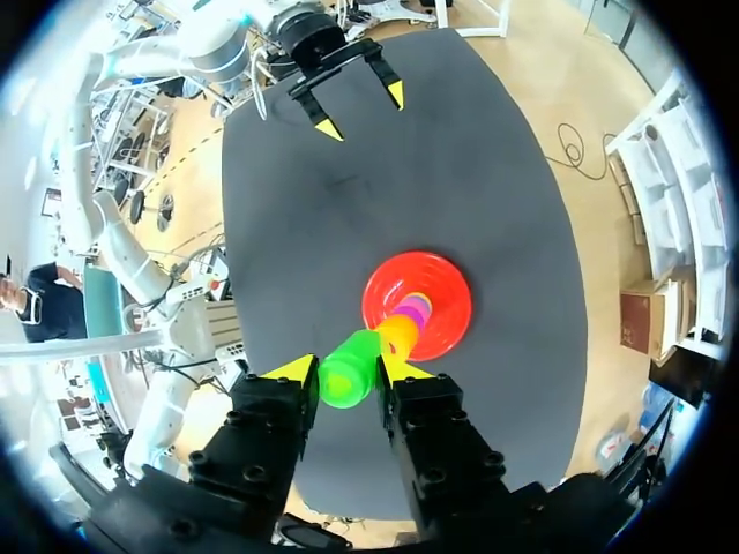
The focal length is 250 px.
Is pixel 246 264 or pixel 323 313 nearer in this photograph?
pixel 323 313

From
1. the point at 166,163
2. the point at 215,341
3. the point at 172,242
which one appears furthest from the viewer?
the point at 166,163

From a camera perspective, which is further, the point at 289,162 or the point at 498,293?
the point at 289,162

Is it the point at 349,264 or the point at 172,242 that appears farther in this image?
the point at 172,242

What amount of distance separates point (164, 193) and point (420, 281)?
8.698 feet

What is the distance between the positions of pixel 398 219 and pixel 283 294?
25.2 centimetres

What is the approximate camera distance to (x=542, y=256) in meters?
0.313

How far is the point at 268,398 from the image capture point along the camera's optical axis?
8.0cm

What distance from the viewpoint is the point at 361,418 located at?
1.299 feet

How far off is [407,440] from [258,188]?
526mm

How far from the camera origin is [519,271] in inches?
12.87

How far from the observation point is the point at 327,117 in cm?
26.9

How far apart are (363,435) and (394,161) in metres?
0.513

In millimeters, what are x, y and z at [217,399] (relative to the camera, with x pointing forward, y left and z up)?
(1463, 1061, -1003)

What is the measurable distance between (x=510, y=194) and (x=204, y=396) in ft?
7.283

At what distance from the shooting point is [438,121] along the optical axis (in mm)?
366

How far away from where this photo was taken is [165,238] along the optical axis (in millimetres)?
1782

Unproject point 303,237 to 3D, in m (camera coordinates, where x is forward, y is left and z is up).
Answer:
(0.439, 0.096, 0.060)

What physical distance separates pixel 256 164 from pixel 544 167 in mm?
585

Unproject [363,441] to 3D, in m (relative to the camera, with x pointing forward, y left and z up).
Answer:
(0.392, -0.015, -0.337)

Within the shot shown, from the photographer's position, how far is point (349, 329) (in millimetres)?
409

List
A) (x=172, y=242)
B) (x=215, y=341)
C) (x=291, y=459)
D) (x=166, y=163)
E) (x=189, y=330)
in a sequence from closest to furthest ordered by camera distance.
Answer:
(x=291, y=459)
(x=189, y=330)
(x=215, y=341)
(x=172, y=242)
(x=166, y=163)

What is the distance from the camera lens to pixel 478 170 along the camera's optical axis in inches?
13.68
